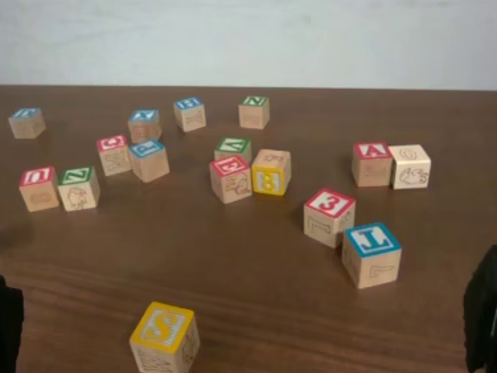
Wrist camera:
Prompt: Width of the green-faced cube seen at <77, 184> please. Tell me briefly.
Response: My estimate is 37 millimeters.

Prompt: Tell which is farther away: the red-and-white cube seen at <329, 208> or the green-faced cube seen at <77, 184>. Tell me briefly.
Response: The green-faced cube, by depth.

